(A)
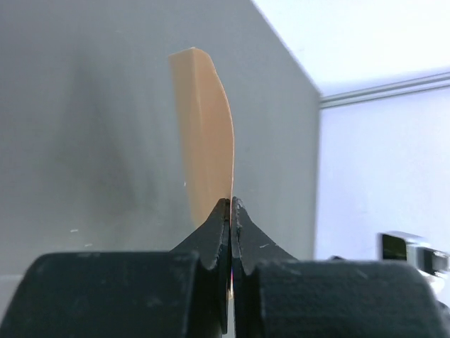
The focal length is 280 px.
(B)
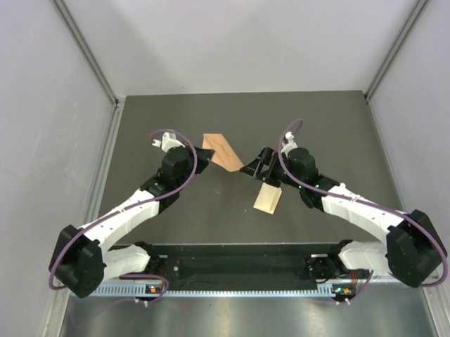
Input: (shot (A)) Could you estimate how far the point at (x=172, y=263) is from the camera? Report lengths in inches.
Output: 1.3 in
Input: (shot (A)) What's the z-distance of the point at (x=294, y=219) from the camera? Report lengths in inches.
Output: 26.3 in
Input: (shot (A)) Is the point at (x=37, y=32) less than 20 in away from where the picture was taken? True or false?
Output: true
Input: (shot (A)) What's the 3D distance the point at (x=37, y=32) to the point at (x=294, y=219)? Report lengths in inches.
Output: 23.3 in
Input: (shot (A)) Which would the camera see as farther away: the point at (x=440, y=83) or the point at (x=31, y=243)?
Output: the point at (x=440, y=83)
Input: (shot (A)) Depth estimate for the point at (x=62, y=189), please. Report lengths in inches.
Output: 10.2 in
